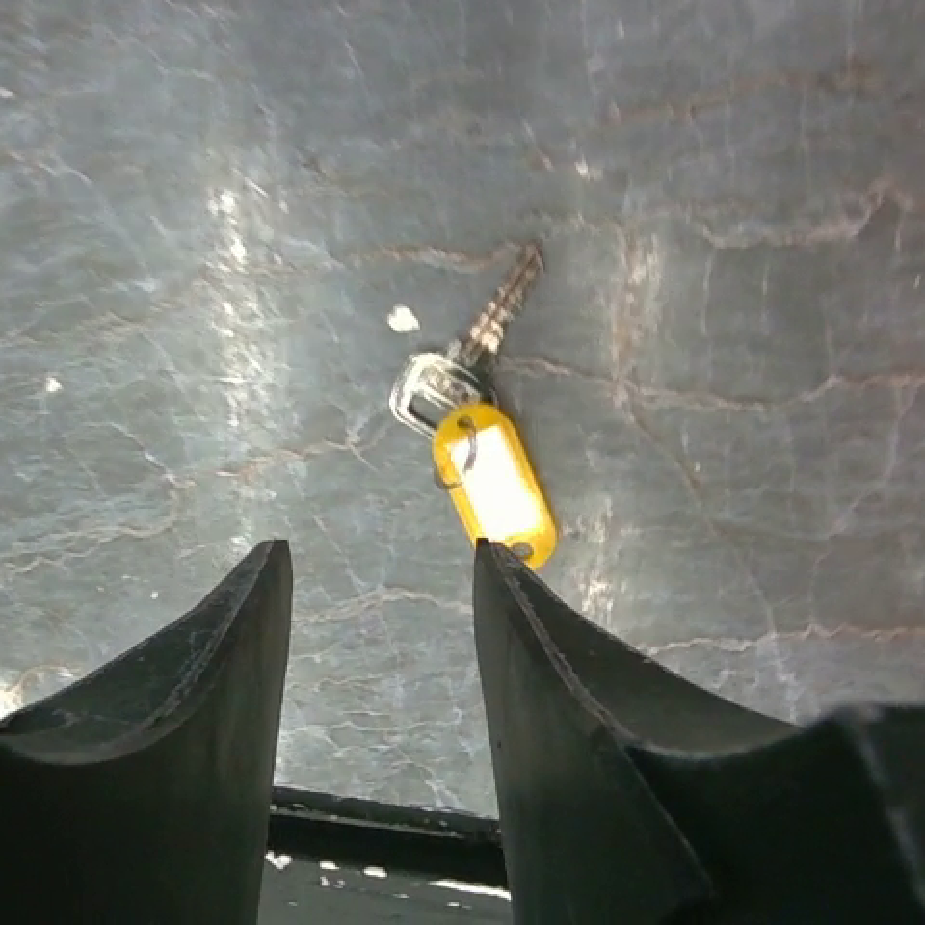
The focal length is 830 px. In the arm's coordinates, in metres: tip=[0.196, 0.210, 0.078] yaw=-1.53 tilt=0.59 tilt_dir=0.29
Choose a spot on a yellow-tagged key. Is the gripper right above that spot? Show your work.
Yellow-tagged key: pixel (492, 478)
Where the gripper would land: (428, 451)
Offset right in the image: about 0.017 m
Offset up in the image: about -0.007 m
Image right, in the arm's axes = (cos(yaw), sin(yaw)) = (cos(-1.53), sin(-1.53)) = (0.041, -0.999)
Image up, in the arm's axes = (-sin(yaw), cos(yaw)) = (0.999, 0.041)
Move = offset right * image right + offset up * image up = 0.017 * (0.041, -0.999) + (-0.007) * (0.999, 0.041) = (-0.006, -0.017) m
New position = tip + move = (0.196, 0.210) + (-0.006, -0.017) = (0.190, 0.193) m
Length of the move = sqrt((-0.006)^2 + (-0.017)^2) = 0.018 m
Lined up (within 0.02 m)? 0.018 < 0.02, so yes
